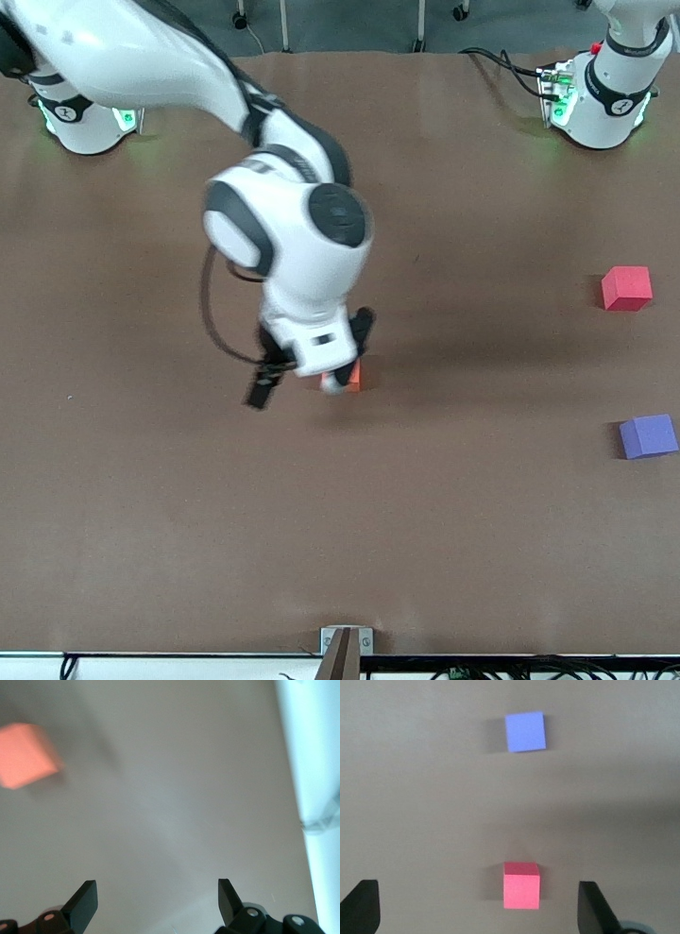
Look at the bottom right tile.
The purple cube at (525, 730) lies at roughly 552 mm from the camera.
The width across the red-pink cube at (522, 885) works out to 65 mm.
